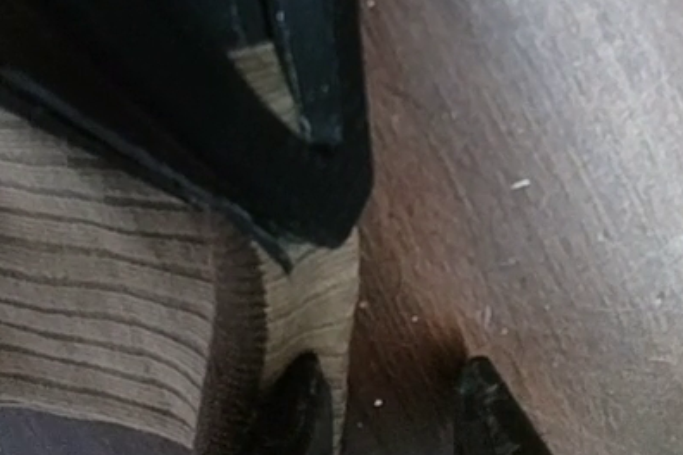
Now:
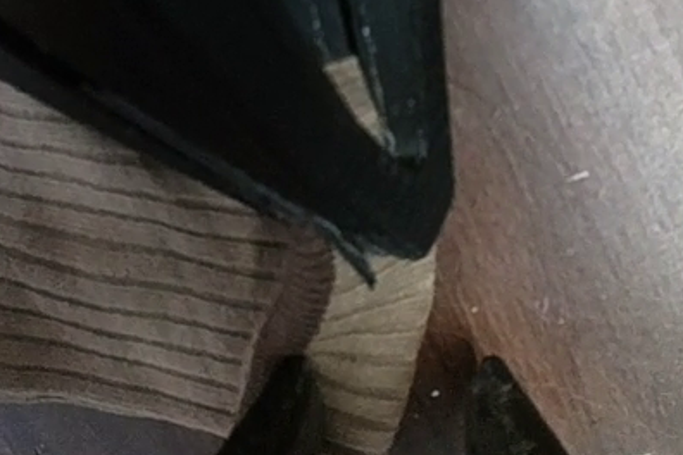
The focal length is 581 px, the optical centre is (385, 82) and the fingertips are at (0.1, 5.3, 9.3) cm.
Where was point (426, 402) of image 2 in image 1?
[370, 412]
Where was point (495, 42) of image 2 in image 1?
[433, 48]
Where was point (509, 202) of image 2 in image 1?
[448, 210]
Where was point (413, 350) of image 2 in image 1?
[344, 342]
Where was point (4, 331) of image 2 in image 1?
out of view
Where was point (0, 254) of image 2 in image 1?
out of view
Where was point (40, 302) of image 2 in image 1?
out of view
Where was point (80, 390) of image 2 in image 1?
[31, 394]
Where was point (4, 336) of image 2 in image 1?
out of view
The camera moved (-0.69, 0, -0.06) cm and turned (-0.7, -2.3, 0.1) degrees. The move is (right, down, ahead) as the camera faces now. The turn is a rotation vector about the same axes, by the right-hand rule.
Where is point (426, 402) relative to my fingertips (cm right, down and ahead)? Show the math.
In image 1: (370, 412)
Lens distortion: too large to triangulate
Estimated depth ~ 10.0 cm
Right of the camera ~ 0.8 cm
Down from the camera ~ 6.1 cm
From the fingertips = (right, down, depth) - fingertips = (0.8, 6.1, 10.0) - (0.1, 5.3, 9.3) = (0.7, 0.8, 0.7) cm
Would closing now pinch that exact spot? maybe
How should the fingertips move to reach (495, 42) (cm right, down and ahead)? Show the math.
In image 1: (433, 48)
Lens distortion: small
Corrected for the turn = (433, 48) rotated by (0.7, 2.3, -0.1) degrees = (457, 41)
Disparity in x = 457 - 495 = -38 px
Pixels from centre = 457 - 385 = 72 px
Depth = (focal length * move right - pixels from centre * move ahead) / disparity = (581 * (-0.69) - 72 * (-0.06)) / (-38) = (-400.89 - (-4.32)) / (-38) = -396.57 / (-38) = 10.4 cm
Right of the camera = (x - centre x) * depth / focal length = (495 - 385) * 10.4 / 581 = 2.0 cm
Down from the camera = (y - centre y) * depth / focal length = (42 - 82) * 10.4 / 581 = -0.7 cm
From the fingertips = (right, down, depth) - fingertips = (2.0, -0.7, 10.4) - (0.1, 5.3, 9.3) = (1.9, -6.0, 1.1) cm
Would closing now pinch that exact spot? no
